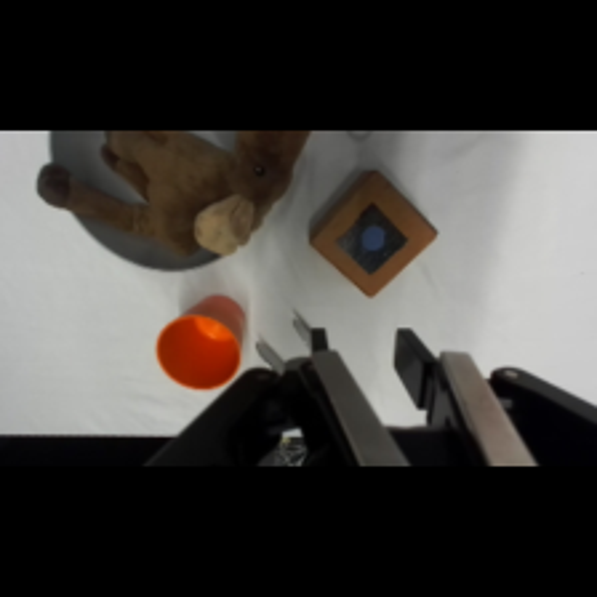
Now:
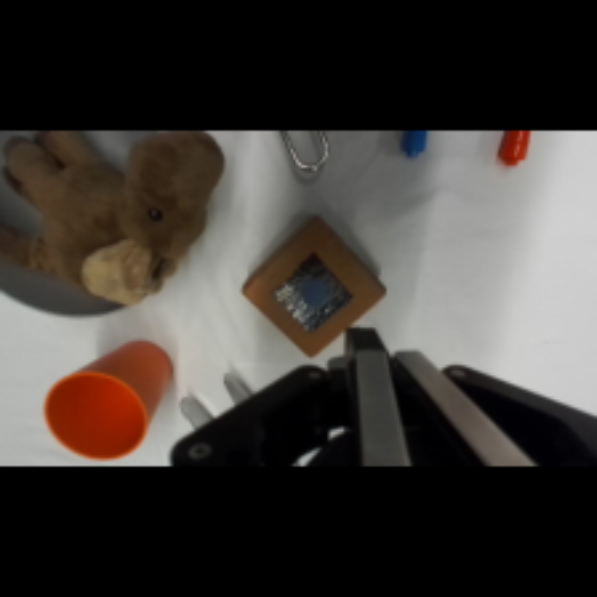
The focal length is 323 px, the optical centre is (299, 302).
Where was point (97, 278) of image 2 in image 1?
[208, 230]
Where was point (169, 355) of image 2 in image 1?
[241, 307]
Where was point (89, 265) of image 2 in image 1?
[202, 219]
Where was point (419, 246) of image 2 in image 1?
[464, 191]
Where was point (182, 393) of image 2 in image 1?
[254, 338]
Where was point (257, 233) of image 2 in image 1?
[316, 190]
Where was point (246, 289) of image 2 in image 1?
[313, 240]
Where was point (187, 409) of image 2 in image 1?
[263, 351]
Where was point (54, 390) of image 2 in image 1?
[163, 333]
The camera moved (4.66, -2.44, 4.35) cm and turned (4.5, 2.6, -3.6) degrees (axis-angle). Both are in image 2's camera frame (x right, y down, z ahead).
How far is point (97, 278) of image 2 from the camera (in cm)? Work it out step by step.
In image 1: (208, 230)
Lens distortion: small
Without the rotation = (208, 230) rotated by (-4.5, -2.6, 3.6) degrees = (197, 249)
Parallax in x = 197 - 97 = 100 px
Pixels from centre = 197 - 299 = -102 px
Depth = (focal length * move right - pixels from centre * move ahead) / parallax = (323 * 4.66 - (-102) * 4.35) / 100 = (1505.18 - (-443.7)) / 100 = 1948.88 / 100 = 19.5 cm
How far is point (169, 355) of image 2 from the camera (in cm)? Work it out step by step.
In image 1: (241, 307)
Lens distortion: small
Without the rotation = (241, 307) rotated by (-4.5, -2.6, 3.6) degrees = (224, 328)
Parallax in x = 224 - 169 = 55 px
Pixels from centre = 224 - 299 = -75 px
Depth = (focal length * move right - pixels from centre * move ahead) / parallax = (323 * 4.66 - (-75) * 4.35) / 55 = (1505.18 - (-326.25)) / 55 = 1831.43 / 55 = 33.3 cm
